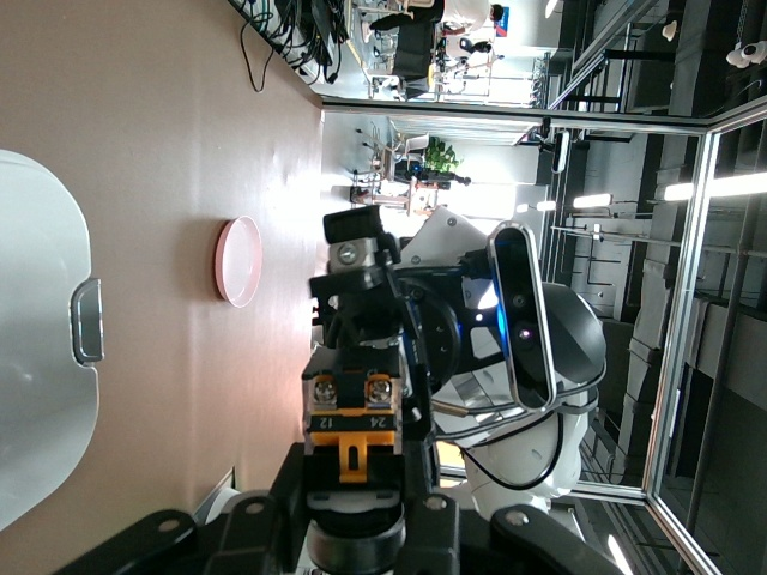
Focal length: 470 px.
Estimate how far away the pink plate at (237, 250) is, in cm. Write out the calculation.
Real size: about 16.8 cm
Edge pixels: (238, 218), (238, 307)
Size in pixels = 307 - 218 = 89 px
Distance = focal length * real size / size in pixels = 470 * 16.8 / 89 = 88.7 cm
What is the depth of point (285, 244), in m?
1.16
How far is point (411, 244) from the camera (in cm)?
26.3
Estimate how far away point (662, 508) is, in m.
1.51
